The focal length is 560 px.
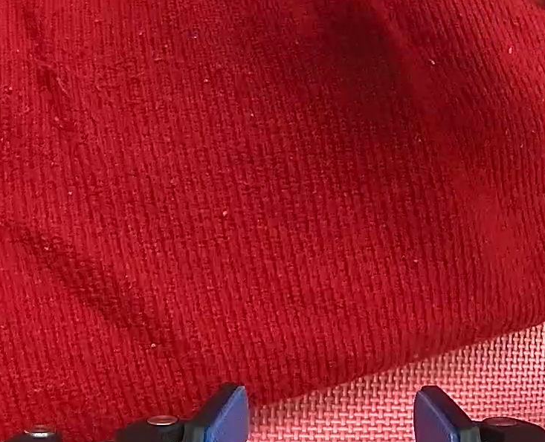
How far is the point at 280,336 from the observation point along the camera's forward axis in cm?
24.3

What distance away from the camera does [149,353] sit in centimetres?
23.0

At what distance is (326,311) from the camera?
0.249 meters

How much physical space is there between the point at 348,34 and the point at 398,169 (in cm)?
7.1

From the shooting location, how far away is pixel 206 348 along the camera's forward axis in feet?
0.761

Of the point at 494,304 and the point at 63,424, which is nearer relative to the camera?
the point at 63,424

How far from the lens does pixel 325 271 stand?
0.825 ft

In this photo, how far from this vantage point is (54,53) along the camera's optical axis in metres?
0.230

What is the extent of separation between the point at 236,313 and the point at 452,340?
10.7cm

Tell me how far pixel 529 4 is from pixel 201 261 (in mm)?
234

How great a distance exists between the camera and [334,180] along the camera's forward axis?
0.839 ft

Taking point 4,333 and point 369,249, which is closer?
point 4,333

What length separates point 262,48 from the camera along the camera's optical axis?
0.256 m

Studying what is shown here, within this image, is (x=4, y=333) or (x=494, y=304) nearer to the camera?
(x=4, y=333)

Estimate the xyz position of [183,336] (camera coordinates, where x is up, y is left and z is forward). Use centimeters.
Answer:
(-4.8, 3.8, 22.9)

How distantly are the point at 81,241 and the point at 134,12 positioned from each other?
0.109m

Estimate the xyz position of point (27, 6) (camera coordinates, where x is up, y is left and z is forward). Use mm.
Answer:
(101, 117, 232)

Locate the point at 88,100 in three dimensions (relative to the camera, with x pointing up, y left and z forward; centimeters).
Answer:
(5.3, 8.1, 23.3)

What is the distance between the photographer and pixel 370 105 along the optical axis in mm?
262

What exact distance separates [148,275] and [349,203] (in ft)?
0.314

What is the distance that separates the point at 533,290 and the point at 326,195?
12.4 cm
